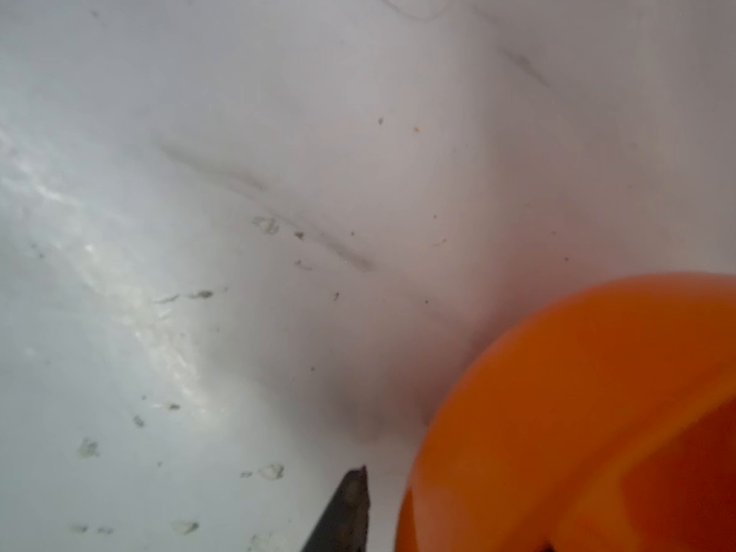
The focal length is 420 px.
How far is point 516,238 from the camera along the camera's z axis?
0.096m

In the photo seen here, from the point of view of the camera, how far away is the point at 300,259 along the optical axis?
0.298 ft

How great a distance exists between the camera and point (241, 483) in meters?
0.109

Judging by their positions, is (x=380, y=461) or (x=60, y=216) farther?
(x=380, y=461)

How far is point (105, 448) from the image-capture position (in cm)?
10.0

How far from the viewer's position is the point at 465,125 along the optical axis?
0.280ft

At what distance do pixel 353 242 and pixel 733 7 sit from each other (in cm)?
10.2

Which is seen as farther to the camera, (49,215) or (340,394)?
(340,394)

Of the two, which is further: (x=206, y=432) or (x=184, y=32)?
(x=206, y=432)

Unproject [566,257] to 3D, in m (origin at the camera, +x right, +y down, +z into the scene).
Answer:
(0.052, -0.004, 0.101)

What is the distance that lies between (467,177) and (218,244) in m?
0.053

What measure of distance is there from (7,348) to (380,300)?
0.071 metres

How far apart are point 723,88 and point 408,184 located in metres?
0.083

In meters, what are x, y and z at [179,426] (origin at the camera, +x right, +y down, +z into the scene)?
(-0.041, 0.031, 0.101)

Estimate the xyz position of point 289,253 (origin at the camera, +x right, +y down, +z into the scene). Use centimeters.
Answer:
(-1.6, -0.5, 9.0)

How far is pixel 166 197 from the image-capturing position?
0.083 meters

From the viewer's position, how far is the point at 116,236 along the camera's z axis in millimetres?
84

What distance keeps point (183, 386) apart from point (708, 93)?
13.9 cm

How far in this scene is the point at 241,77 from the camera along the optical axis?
77 millimetres

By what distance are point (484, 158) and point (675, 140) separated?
0.171 feet

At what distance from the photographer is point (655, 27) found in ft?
0.272
